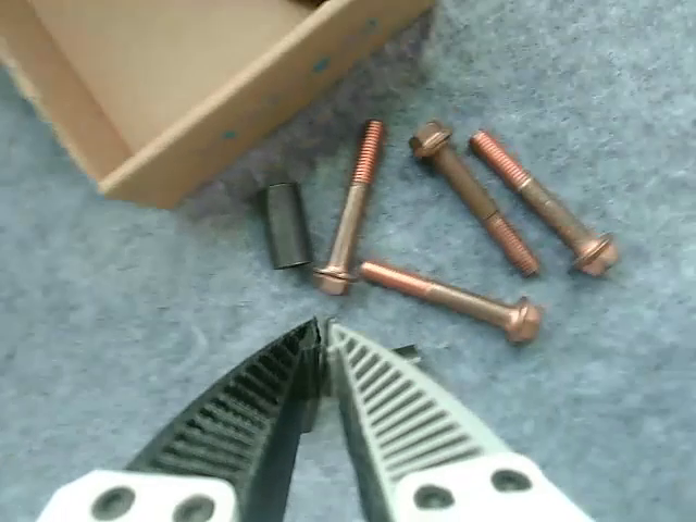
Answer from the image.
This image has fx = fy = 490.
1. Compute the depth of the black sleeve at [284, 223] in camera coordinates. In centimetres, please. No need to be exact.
20 centimetres or so.
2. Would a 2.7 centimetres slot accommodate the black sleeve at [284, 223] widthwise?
yes
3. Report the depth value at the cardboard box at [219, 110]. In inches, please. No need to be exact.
Somewhere near 7 inches.
